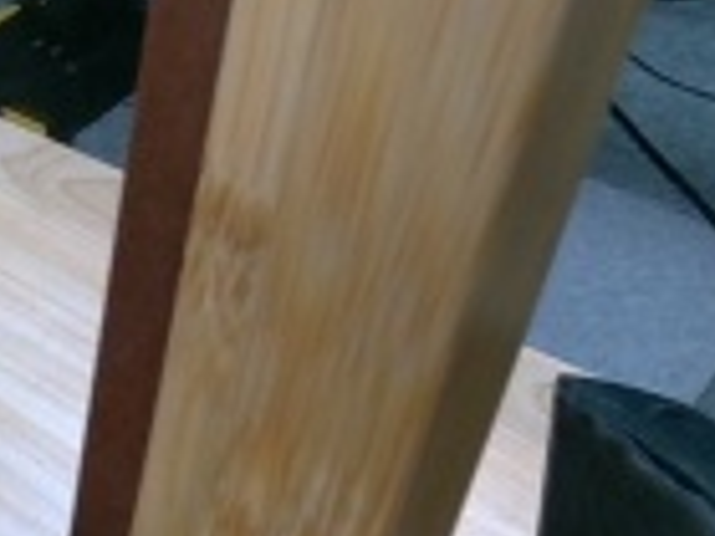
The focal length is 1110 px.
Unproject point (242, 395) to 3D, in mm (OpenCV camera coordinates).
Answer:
(-7, 8, 70)

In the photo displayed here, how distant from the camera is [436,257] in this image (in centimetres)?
6.3

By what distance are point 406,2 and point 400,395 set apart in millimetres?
22

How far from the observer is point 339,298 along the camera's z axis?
6.6 cm

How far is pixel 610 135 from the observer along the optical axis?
1.479 metres

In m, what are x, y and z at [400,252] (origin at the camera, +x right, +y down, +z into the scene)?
(0.002, -0.001, 0.063)

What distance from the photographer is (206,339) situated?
7.0cm

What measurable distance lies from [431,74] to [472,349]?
0.016m

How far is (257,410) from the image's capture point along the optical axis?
0.228 ft

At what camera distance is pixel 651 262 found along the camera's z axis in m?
1.316

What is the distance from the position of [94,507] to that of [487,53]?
0.042m

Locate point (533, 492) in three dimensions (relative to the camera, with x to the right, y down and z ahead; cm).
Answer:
(4.5, 6.0, 30.4)

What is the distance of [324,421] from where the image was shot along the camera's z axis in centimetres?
6.8

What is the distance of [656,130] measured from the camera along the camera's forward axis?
1.483m

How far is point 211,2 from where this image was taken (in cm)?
6.5

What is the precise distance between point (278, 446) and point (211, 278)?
11mm
